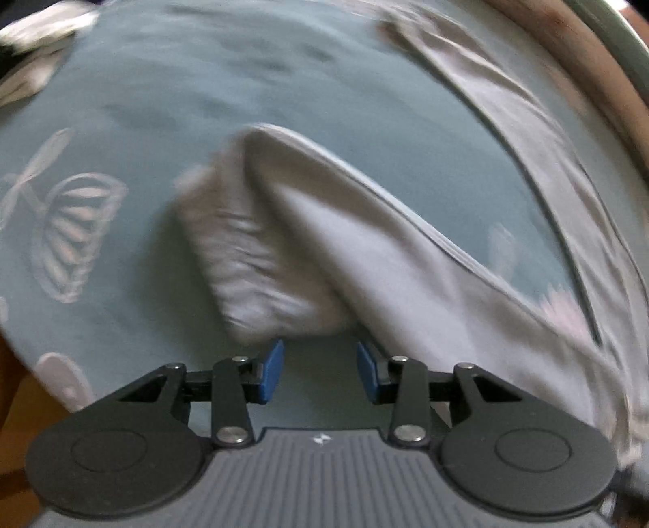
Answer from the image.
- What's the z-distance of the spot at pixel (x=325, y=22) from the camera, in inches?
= 9.7
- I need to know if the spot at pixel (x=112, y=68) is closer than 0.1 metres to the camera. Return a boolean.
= false
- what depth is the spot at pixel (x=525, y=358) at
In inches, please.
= 8.7
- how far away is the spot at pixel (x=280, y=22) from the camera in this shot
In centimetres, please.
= 23.2
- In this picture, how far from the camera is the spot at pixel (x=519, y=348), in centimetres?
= 22.2
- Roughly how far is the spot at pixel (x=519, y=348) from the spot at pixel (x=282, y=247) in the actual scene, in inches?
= 8.6
